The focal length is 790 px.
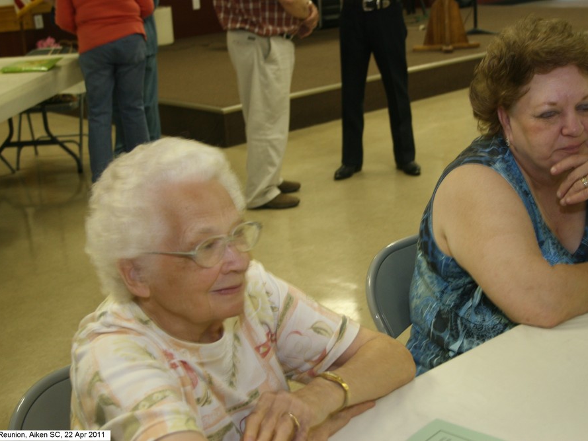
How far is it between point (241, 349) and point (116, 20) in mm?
2994

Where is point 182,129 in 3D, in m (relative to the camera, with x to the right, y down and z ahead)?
(-0.89, -0.72, 6.30)

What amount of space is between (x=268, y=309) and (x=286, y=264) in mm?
2257

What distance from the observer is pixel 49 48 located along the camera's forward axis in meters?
5.40

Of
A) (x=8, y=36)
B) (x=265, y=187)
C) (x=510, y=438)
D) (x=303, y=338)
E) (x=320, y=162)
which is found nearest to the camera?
(x=510, y=438)

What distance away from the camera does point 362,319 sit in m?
3.16

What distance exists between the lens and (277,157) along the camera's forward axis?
436 centimetres

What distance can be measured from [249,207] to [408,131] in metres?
1.16

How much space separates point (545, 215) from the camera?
1847 mm

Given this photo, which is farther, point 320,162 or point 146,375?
point 320,162

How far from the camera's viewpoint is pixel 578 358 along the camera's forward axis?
1424 millimetres

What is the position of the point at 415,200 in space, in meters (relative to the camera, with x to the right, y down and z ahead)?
(0.69, -0.12, 4.52)

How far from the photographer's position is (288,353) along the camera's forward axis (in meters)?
1.54

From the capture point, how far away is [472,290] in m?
1.77

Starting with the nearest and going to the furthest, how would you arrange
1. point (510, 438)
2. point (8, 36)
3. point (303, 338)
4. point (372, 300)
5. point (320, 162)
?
point (510, 438) < point (303, 338) < point (372, 300) < point (320, 162) < point (8, 36)

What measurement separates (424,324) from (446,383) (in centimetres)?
46

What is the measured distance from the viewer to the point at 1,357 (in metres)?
3.01

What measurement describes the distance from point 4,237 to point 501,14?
8580 millimetres

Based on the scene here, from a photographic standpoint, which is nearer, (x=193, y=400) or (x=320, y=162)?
(x=193, y=400)

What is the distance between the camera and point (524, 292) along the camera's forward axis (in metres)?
1.58

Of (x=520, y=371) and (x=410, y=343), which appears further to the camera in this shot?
(x=410, y=343)

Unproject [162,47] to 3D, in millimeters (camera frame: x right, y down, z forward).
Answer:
(-1621, -2135, 9745)

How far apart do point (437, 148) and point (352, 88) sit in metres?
1.03
